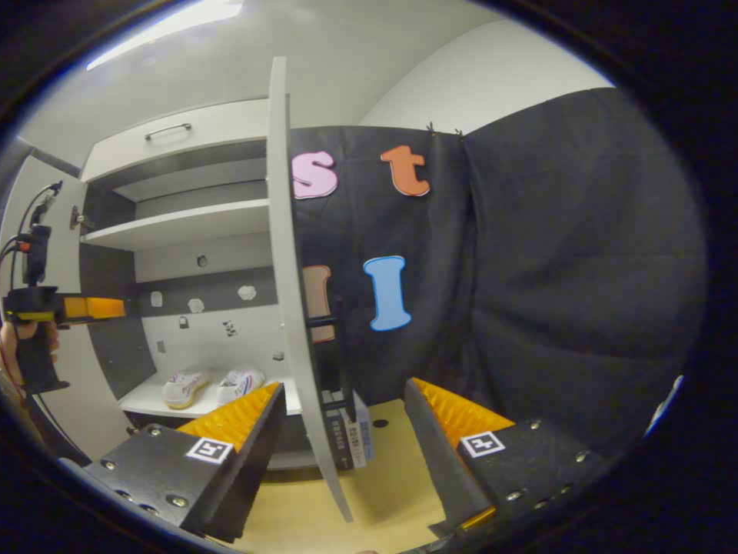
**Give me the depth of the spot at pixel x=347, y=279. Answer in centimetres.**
Approximately 99.7 centimetres

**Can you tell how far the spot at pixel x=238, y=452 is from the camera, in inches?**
Approximately 2.5 inches

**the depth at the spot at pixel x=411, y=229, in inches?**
Approximately 40.0 inches

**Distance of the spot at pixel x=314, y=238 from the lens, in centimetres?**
Approximately 98.0 centimetres

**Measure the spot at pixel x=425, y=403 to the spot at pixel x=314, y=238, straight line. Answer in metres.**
Approximately 0.939 metres

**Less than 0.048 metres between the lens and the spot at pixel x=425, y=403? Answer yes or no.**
No

